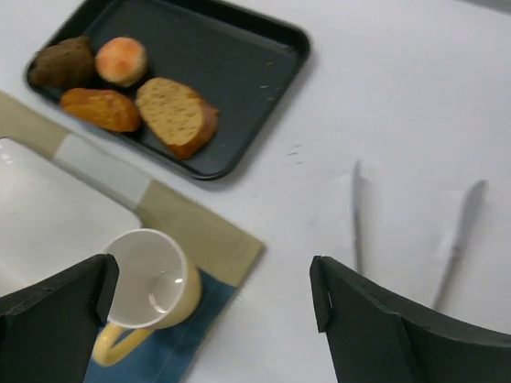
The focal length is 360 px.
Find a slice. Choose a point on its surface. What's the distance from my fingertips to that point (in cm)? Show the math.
Where the fingertips would meet: at (211, 263), depth ≈ 14.9 cm
Slice: at (176, 114), depth ≈ 43.2 cm
Ahead = object depth − fingertip depth = 43.2 − 14.9 = 28.3 cm
Right of the fingertips ≈ -5.4 cm
Down from the fingertips ≈ -14.3 cm
Distance = √(ahead² + right² + down²) = √(28.3² + (-5.4)² + (-14.3)²) = 32.2 cm
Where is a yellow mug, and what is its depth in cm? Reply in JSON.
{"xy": [157, 292], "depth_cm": 37.1}
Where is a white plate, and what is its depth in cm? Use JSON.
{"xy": [17, 220], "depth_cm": 42.9}
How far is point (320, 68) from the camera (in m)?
0.451
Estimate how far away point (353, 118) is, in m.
0.421
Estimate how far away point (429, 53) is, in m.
0.436
